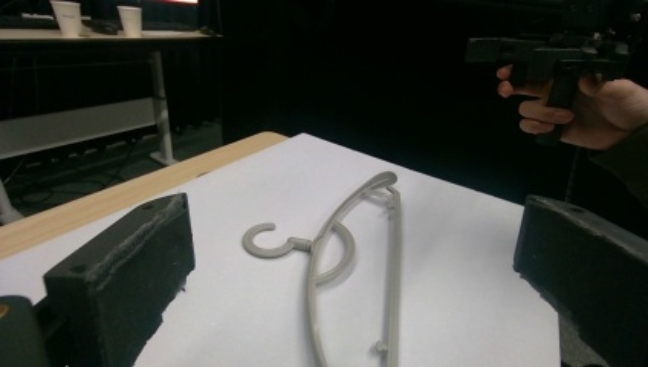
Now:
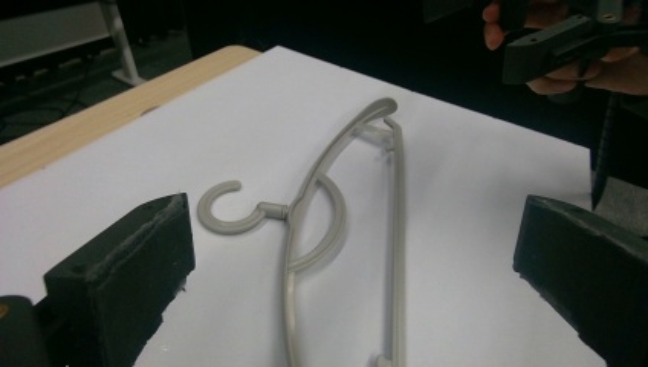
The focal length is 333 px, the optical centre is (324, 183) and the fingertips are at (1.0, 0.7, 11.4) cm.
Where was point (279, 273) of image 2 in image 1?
[305, 285]
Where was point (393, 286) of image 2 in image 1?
[391, 300]
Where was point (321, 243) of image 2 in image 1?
[337, 267]
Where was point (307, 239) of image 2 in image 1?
[325, 264]
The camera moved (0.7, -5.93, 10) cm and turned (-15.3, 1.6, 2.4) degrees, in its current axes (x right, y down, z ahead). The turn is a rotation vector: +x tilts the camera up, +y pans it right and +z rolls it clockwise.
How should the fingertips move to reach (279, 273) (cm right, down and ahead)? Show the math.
In image 1: (305, 285)
Lens distortion: small
With the camera's turn undone = (305, 285) rotated by (15.3, -1.6, -2.4) degrees = (299, 194)
Parallax in y = 194 − 273 = -79 px
Pixels from centre = 194 − 183 = 11 px
Depth = (focal length × move down − pixels from centre × move ahead) ÷ parallax = (333 × (-5.93) − 11 × 10) ÷ (-79) = (-1974.69 − 110) ÷ (-79) = -2084.69 ÷ (-79) = 26.4 cm
Right of the camera = (x − centre x) × depth ÷ focal length = (279 − 324) × 26.4 ÷ 333 = -3.6 cm
Down from the camera = (y − centre y) × depth ÷ focal length = (273 − 183) × 26.4 ÷ 333 = 7.1 cm
Offset = (right, down, depth) − fingertips = (-3.6, 7.1, 26.4) − (1.0, 0.7, 11.4) = (-4.6, 6.4, 15.0) cm
Between the fingers? no
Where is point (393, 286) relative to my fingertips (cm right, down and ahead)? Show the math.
In image 1: (391, 300)
Lens distortion: small
With the camera's turn undone = (391, 300) rotated by (15.3, -1.6, -2.4) degrees = (381, 204)
Parallax in y = 204 − 286 = -82 px
Pixels from centre = 204 − 183 = 21 px
Depth = (focal length × move down − pixels from centre × move ahead) ÷ parallax = (333 × (-5.93) − 21 × 10) ÷ (-82) = (-1974.69 − 210) ÷ (-82) = -2184.69 ÷ (-82) = 26.6 cm
Right of the camera = (x − centre x) × depth ÷ focal length = (393 − 324) × 26.6 ÷ 333 = 5.5 cm
Down from the camera = (y − centre y) × depth ÷ focal length = (286 − 183) × 26.6 ÷ 333 = 8.2 cm
Offset = (right, down, depth) − fingertips = (5.5, 8.2, 26.6) − (1.0, 0.7, 11.4) = (4.5, 7.5, 15.2) cm
Between the fingers? no
